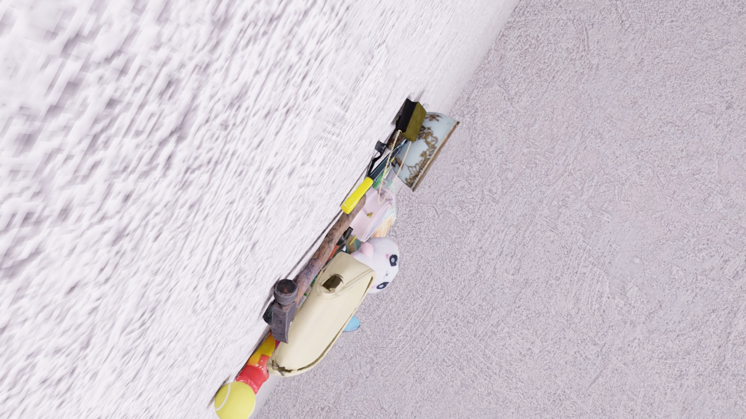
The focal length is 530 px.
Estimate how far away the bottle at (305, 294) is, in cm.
112.1
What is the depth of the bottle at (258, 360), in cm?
102.3
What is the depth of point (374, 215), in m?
1.298
